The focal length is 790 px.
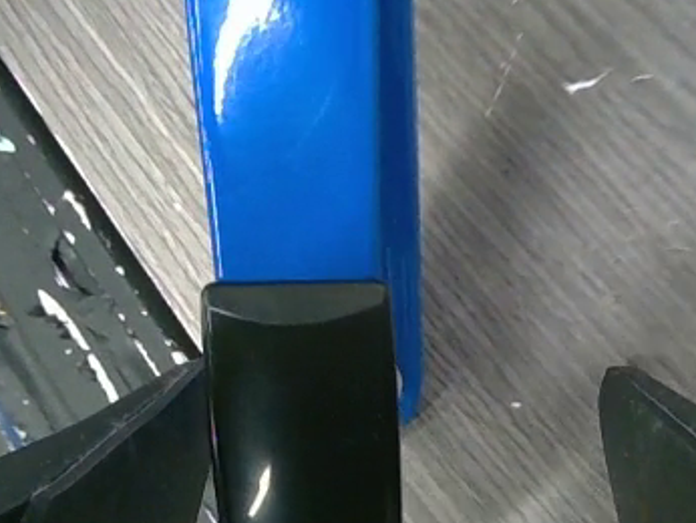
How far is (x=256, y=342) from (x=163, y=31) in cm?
14.4

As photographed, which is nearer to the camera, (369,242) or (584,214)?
(369,242)

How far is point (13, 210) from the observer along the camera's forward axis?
0.800 feet

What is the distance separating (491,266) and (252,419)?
0.278ft

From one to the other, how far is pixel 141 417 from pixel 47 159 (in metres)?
0.145

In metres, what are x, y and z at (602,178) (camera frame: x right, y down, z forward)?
(0.055, -0.018, 0.167)

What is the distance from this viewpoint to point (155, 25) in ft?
0.738

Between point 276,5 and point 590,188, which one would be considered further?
point 590,188

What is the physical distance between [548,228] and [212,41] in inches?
3.79

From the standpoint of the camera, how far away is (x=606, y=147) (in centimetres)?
16.7

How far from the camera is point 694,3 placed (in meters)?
0.161

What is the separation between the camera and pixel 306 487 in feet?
0.359

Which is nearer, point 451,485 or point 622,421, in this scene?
point 622,421

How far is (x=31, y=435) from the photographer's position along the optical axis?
0.764 ft

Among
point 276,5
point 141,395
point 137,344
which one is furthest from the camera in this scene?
point 137,344

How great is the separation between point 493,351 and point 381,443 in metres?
0.071

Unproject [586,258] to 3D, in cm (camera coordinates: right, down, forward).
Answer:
(5.2, -0.1, 16.7)

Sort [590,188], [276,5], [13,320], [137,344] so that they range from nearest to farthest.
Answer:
1. [276,5]
2. [590,188]
3. [137,344]
4. [13,320]

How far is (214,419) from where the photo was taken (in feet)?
0.371

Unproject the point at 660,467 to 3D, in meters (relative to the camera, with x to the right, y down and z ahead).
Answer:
(0.046, 0.030, 0.112)

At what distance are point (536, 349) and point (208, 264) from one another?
0.090 metres

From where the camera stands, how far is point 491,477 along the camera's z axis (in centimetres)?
17.3

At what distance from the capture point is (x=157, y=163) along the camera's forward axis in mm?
221
